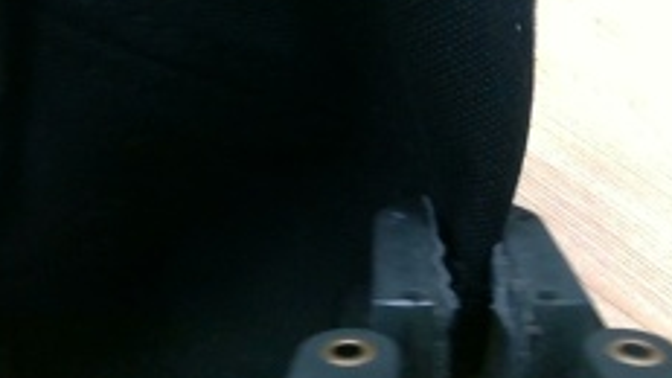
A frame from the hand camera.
Taking depth into account, the spot at (449, 15) and the spot at (30, 219) are 7 cm apart.
Relative to the camera, the spot at (545, 4) is deeper than the spot at (481, 324) by 29 cm.
From the look of it, the spot at (478, 312) is 9 cm from the camera.
From the viewpoint of this photo, the spot at (321, 13) is 9 cm away.
The distance of the spot at (321, 13) from the spot at (545, 4) is about 34 cm.
